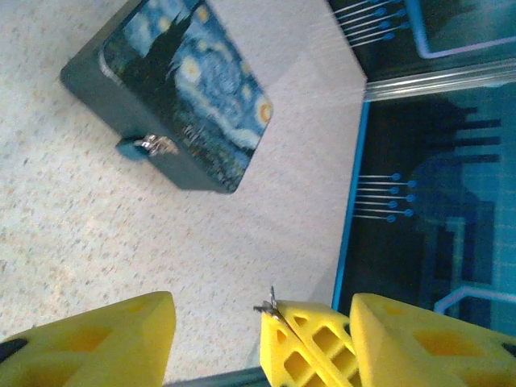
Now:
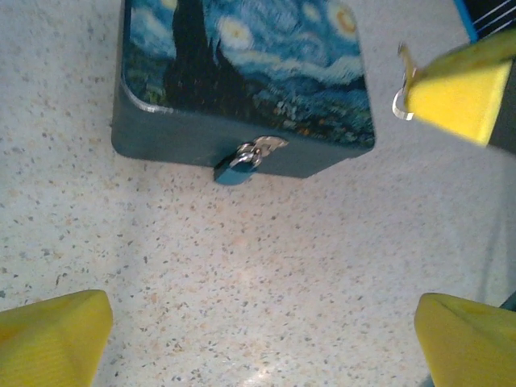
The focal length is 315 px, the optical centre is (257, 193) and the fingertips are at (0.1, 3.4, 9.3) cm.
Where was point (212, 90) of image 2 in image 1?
[153, 90]
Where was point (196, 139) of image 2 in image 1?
[122, 111]
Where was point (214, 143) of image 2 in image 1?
[133, 121]
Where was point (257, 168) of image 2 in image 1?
[150, 158]
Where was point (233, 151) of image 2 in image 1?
[142, 135]
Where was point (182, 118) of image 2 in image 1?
[122, 92]
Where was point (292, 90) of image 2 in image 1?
[202, 125]
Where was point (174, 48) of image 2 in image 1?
[147, 51]
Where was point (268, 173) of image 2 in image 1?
[156, 167]
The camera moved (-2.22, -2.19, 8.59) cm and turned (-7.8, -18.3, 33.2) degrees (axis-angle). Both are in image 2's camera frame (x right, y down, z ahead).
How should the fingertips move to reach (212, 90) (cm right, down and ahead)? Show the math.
In image 1: (153, 90)
Lens distortion: small, but the point shifts too little to triangulate reliably
Depth by eye ≈ 16.8 cm
Right of the camera = (x − centre x) × depth ÷ focal length = (212 − 257) × 16.8 ÷ 315 = -2.4 cm
Down from the camera = (y − centre y) × depth ÷ focal length = (90 − 193) × 16.8 ÷ 315 = -5.5 cm
Offset = (right, down, depth) − fingertips = (-2.4, -5.5, 16.8) − (0.1, 3.4, 9.3) = (-2.5, -8.9, 7.5) cm
Between the fingers? no
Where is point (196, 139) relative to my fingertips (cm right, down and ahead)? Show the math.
In image 1: (122, 111)
Lens distortion: small
Without the rotation = (122, 111) rotated by (7.8, 18.3, -33.2) degrees = (191, 131)
Disparity in y = 131 − 139 = -8 px, too small to triangulate
Depth by eye ≈ 18.6 cm
Right of the camera = (x − centre x) × depth ÷ focal length = (196 − 257) × 18.6 ÷ 315 = -3.6 cm
Down from the camera = (y − centre y) × depth ÷ focal length = (139 − 193) × 18.6 ÷ 315 = -3.2 cm
Offset = (right, down, depth) − fingertips = (-3.6, -3.2, 18.6) − (0.1, 3.4, 9.3) = (-3.7, -6.6, 9.3) cm
Between the fingers? no
